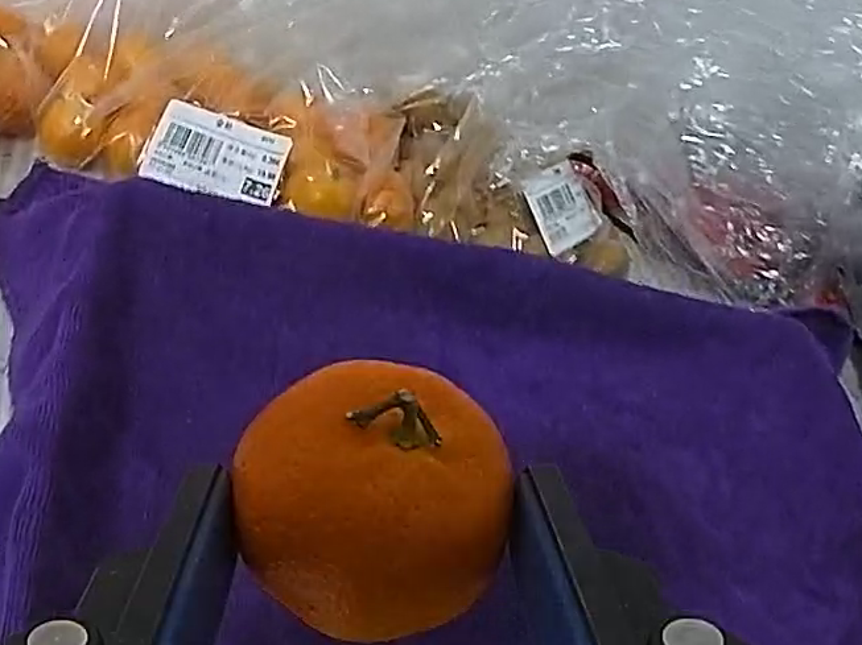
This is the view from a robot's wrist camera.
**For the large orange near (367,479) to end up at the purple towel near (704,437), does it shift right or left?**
Right.

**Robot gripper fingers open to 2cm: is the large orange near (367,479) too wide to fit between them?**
Yes.

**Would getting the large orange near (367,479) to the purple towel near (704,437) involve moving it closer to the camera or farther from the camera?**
Farther.

